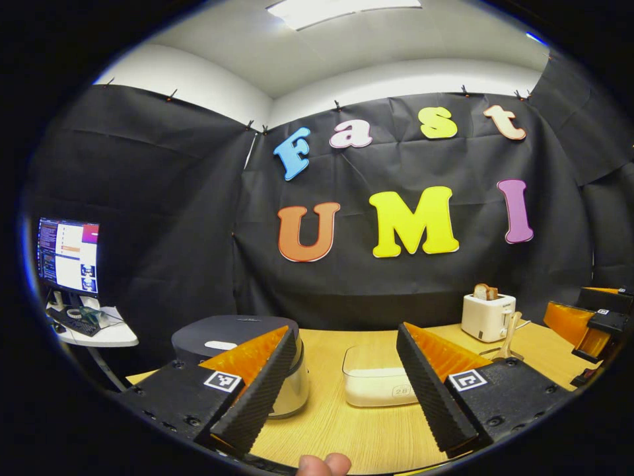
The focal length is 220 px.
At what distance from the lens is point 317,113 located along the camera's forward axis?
1.09m

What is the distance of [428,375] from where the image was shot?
0.225 feet

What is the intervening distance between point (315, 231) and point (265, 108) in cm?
204.0

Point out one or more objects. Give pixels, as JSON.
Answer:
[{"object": "clear rice box", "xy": [375, 387]}, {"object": "lit monitor", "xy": [68, 256]}, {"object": "light wooden tabletop", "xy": [358, 430]}, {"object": "ceiling light panel", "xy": [342, 10]}, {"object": "closed rice cooker", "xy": [238, 329]}, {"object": "small white side table", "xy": [104, 336]}]

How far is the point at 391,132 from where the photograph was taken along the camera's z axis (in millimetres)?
820

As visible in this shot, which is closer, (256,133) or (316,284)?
(316,284)

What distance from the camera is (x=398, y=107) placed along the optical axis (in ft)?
2.69

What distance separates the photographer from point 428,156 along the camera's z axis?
708mm

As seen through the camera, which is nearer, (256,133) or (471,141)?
(471,141)

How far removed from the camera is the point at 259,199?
110.8 cm

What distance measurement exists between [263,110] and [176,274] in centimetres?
211.4

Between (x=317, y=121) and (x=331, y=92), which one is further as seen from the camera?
(x=331, y=92)

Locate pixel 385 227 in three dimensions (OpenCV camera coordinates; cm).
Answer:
(26.0, -4.5, 76.9)

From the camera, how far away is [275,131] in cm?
123.4

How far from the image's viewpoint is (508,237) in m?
0.51

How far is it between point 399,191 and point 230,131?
3.685ft

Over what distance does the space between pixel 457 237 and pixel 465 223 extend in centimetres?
6.8

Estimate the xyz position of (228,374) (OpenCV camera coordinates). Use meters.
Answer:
(-0.045, 0.071, 0.073)
